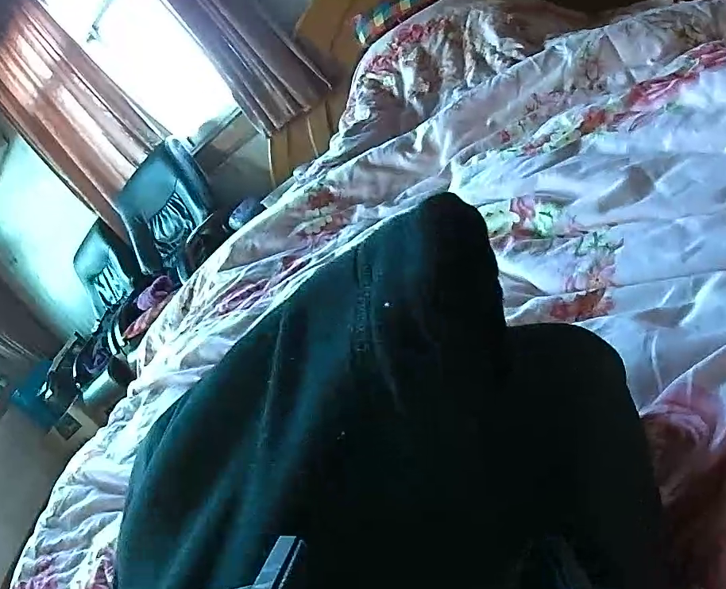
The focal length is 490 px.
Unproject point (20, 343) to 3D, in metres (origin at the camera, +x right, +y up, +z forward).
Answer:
(-2.573, -0.179, 2.993)

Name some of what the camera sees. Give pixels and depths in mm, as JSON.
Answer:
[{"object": "pants", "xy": [388, 403], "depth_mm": 129}]

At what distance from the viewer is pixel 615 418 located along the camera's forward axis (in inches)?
4.82

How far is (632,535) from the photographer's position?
0.098 metres

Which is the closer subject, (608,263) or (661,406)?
(661,406)

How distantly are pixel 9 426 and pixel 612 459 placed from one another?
3.814 meters

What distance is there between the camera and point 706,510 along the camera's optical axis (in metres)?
0.111

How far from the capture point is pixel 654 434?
5.75 inches

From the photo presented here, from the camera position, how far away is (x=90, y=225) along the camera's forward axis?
248.6 cm

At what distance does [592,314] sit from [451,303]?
5.46 inches

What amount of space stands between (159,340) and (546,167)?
725mm

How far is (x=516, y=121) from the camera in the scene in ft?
1.899

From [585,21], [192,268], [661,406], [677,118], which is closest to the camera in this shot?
[661,406]

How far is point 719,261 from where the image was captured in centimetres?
19.4

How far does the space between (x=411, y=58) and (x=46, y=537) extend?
1339 mm

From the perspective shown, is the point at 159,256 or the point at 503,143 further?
the point at 159,256

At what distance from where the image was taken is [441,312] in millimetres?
137

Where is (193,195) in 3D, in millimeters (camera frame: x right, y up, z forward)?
(-758, 473, 2084)
